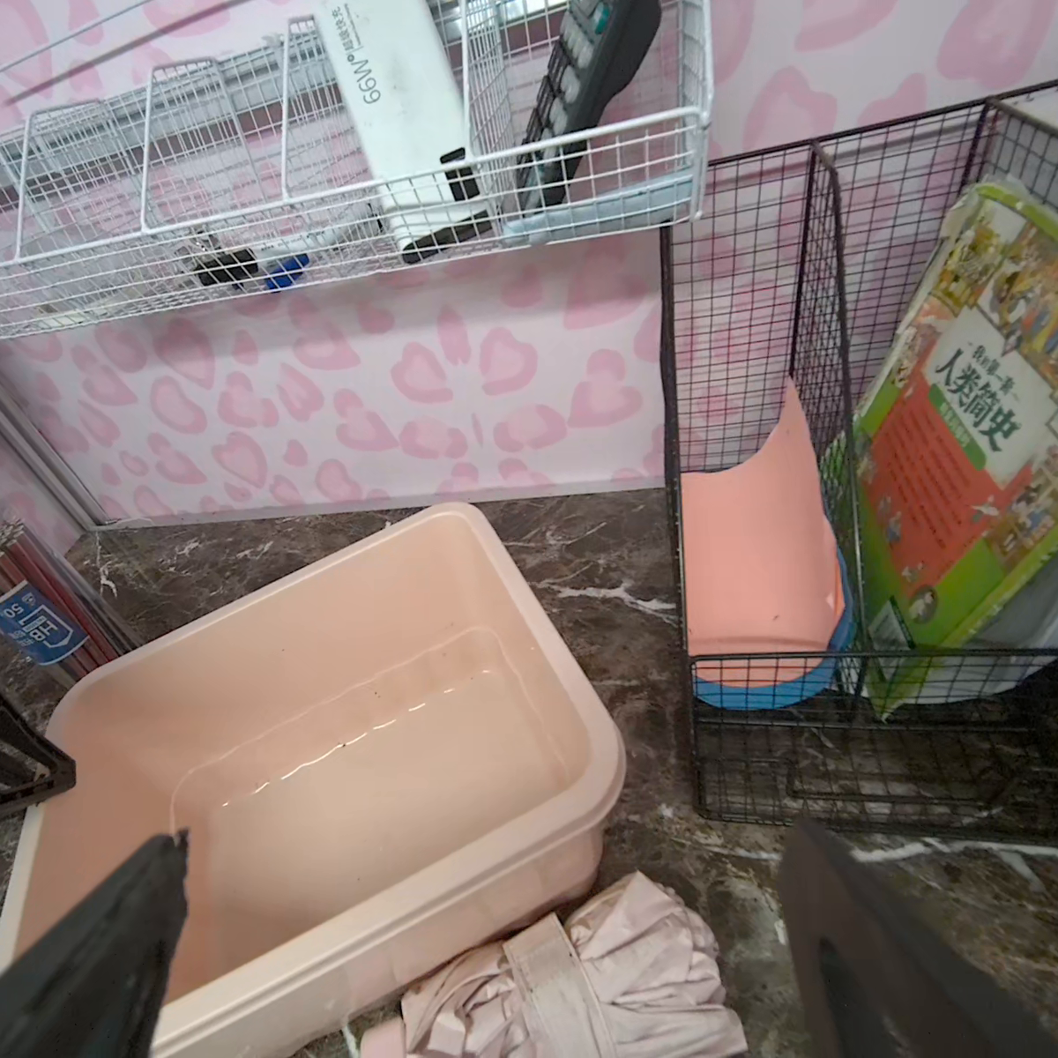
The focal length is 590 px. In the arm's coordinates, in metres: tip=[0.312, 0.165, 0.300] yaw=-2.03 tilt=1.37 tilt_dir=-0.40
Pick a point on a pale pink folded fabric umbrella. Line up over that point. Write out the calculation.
Pale pink folded fabric umbrella: at (584, 991)
Spot straight below the gripper: below the picture
Error right in the picture ≈ -0.012 m
Error up in the picture ≈ 0.050 m
Picture right, in the arm's axes = (cos(yaw), sin(yaw)) = (cos(-2.03), sin(-2.03)) = (-0.443, -0.896)
Picture up, in the arm's axes = (-sin(yaw), cos(yaw)) = (0.896, -0.443)
Move = error right × picture right + error up × picture up = -0.012 × (-0.443, -0.896) + 0.050 × (0.896, -0.443) = (0.050, -0.011) m
Target = tip + move = (0.312, 0.165) + (0.050, -0.011) = (0.362, 0.154) m
Length of the move = √(0.050² + (-0.011)²) = 0.051 m
Lined up to begin with (within 0.02 m)? 0.051 ≥ 0.02, so no
